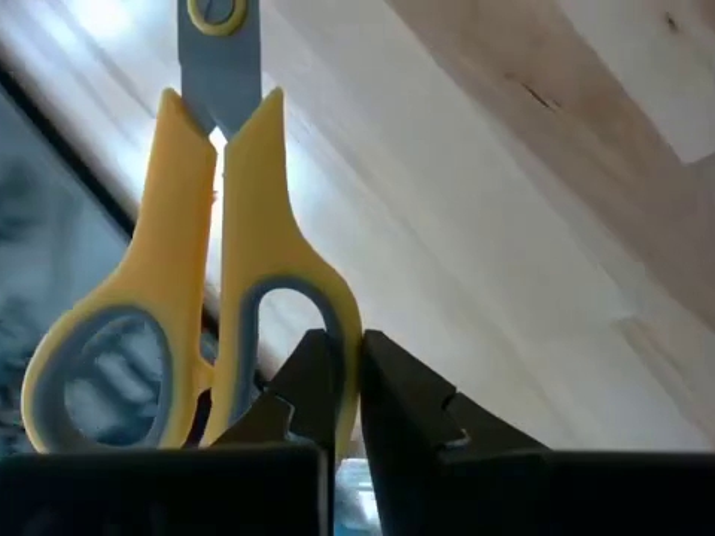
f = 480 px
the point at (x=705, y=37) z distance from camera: 5.8 inches.
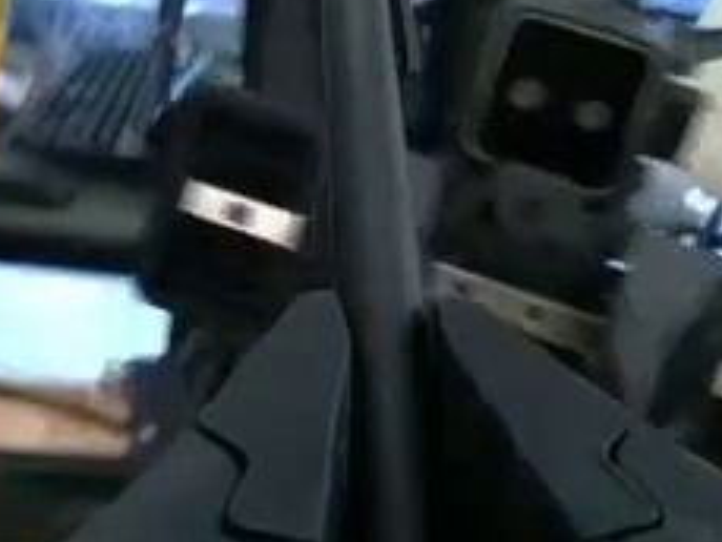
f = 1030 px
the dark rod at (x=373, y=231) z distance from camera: 4.6 inches.
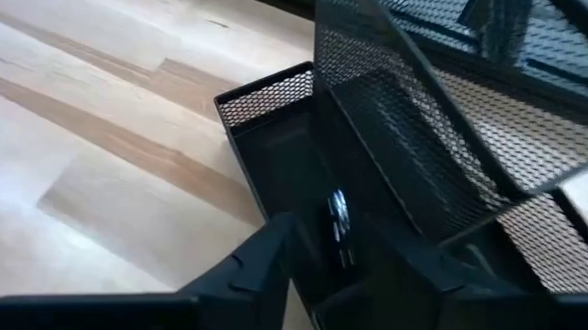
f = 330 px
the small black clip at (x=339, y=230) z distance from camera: 6.3 inches.
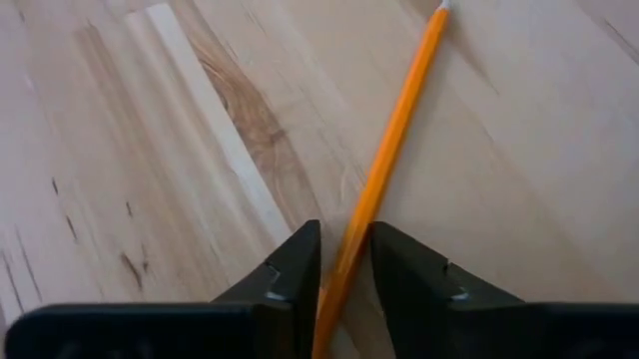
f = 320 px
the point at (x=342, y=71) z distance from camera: 5.2 inches.
